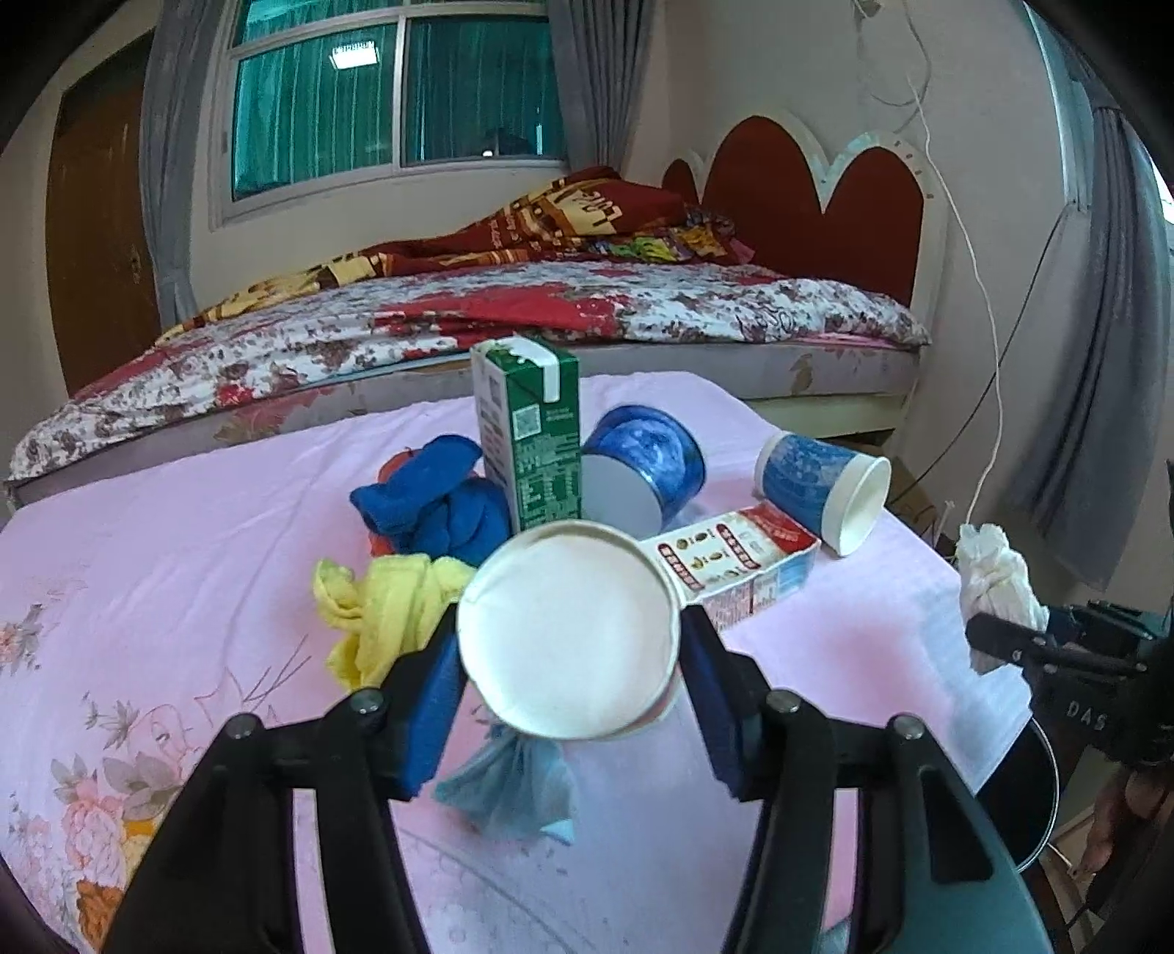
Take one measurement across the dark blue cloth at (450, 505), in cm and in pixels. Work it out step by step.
True size: about 5.9 cm
Edges: (392, 543), (490, 481)
Apparent size = sqrt((490 - 392)^2 + (543 - 481)^2) = 116 px
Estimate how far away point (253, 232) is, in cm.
130.1
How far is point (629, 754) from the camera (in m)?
0.17
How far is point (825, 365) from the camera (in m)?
0.71
